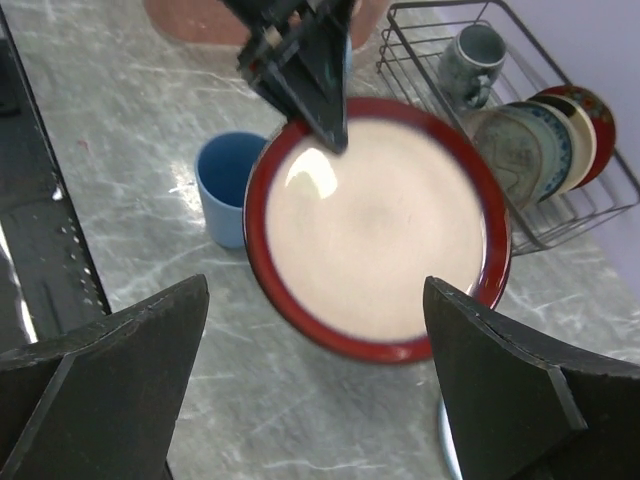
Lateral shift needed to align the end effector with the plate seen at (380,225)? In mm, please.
Estimate: 45 millimeters to the right.
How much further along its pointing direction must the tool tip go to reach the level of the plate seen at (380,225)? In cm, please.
It's 12.2 centimeters.
